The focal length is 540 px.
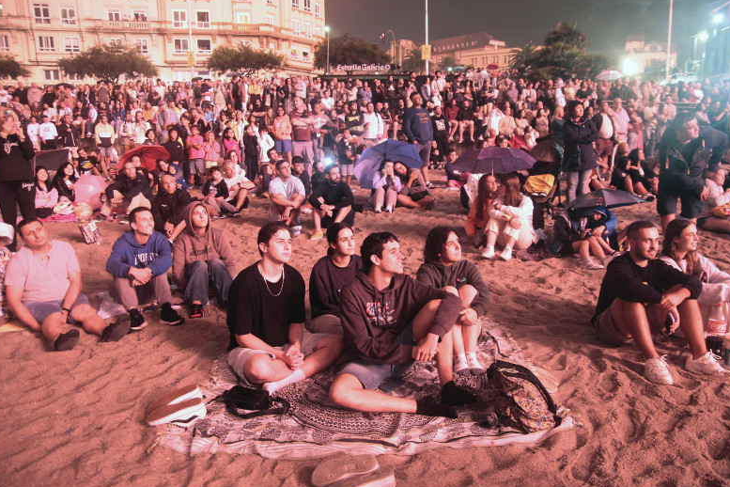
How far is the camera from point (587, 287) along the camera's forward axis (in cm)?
613

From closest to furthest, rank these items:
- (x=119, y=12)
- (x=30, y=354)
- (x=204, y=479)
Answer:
(x=204, y=479) → (x=30, y=354) → (x=119, y=12)

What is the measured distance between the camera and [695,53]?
36713 millimetres

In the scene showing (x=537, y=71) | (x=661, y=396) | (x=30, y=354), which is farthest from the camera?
(x=537, y=71)

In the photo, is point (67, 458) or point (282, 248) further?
point (282, 248)

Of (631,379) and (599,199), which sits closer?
(631,379)

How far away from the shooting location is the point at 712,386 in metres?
3.76

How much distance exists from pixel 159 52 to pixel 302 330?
61064mm

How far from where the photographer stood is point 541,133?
16.2 meters

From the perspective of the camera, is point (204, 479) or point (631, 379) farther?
point (631, 379)

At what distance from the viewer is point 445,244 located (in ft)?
13.8

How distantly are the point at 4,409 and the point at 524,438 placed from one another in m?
3.55

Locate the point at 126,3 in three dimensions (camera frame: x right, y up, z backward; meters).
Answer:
(-24.04, 24.21, -56.13)

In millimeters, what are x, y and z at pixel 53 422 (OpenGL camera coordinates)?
(-2076, -1194, -3662)

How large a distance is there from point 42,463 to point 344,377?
1.83 meters

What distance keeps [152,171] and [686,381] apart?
32.6 feet

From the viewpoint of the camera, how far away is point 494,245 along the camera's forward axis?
763cm

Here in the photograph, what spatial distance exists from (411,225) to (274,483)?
6612 millimetres

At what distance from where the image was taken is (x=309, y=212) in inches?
389

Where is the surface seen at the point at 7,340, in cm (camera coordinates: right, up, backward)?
(-318, -87, -494)

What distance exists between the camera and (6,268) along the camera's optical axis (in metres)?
4.94

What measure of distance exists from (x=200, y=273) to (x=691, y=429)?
4.52 m

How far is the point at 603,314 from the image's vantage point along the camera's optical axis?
451 centimetres
